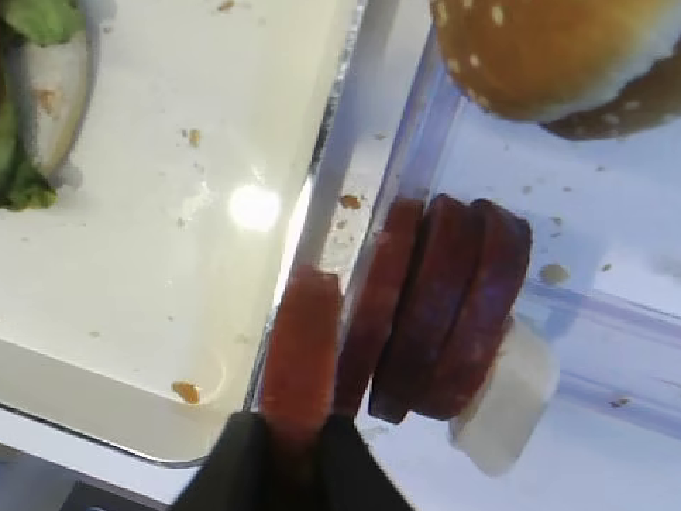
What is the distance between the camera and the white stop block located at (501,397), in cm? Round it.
17
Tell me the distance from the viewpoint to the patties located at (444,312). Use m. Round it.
0.16
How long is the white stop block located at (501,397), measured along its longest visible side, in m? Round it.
0.04
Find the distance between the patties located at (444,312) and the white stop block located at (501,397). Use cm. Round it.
3
